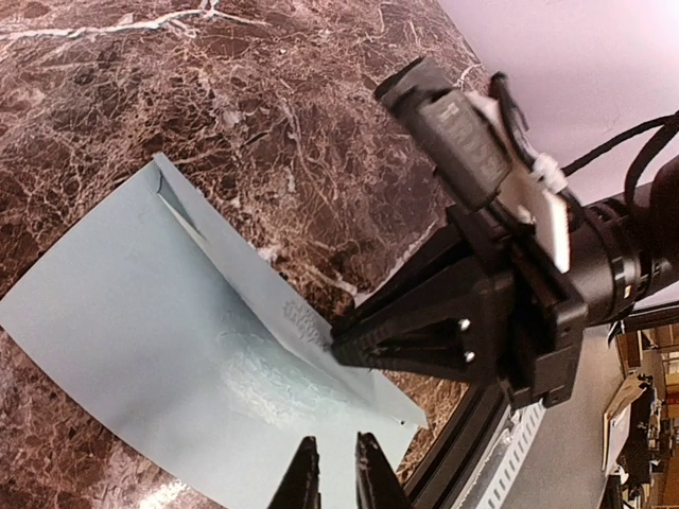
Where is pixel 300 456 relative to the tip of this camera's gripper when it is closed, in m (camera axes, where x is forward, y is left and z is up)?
(-0.015, 0.010, 0.006)

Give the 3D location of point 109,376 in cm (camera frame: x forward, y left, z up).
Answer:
(12.7, 9.2, -5.0)

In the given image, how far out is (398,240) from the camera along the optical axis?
0.803 feet

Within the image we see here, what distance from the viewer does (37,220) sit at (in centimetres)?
12.2

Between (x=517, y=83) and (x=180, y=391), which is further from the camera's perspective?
(x=517, y=83)

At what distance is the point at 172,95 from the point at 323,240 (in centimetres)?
11.8

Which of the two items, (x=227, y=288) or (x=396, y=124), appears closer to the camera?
(x=227, y=288)

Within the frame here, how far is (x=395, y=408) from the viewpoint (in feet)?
0.678

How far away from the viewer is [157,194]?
0.517ft

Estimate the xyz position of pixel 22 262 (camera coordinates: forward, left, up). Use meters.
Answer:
(0.115, 0.130, -0.003)

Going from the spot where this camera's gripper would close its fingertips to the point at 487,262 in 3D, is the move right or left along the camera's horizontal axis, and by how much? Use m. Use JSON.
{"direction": "right", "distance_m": 0.060}

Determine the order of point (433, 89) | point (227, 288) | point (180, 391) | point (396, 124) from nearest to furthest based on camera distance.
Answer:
point (433, 89) → point (180, 391) → point (227, 288) → point (396, 124)

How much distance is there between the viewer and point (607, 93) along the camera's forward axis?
1.300 ft

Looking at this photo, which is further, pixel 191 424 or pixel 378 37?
pixel 378 37

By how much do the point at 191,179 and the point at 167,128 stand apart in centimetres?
3.1

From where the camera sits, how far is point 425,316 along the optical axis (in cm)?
14.5

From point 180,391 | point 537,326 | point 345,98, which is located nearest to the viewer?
point 537,326

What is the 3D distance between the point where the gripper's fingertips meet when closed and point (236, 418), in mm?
80

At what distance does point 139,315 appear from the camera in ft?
0.463

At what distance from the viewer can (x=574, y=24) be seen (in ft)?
1.224

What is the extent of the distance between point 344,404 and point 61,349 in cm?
14.5

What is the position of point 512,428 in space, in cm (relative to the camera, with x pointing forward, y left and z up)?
(27.3, -16.4, -15.5)

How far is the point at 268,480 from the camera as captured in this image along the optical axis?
0.504ft

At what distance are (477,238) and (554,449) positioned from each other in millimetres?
343

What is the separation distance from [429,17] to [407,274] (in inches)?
15.64

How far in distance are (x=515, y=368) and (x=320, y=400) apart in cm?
9.9

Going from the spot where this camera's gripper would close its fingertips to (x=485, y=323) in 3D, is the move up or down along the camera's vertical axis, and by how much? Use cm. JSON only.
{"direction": "up", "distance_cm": 2.6}
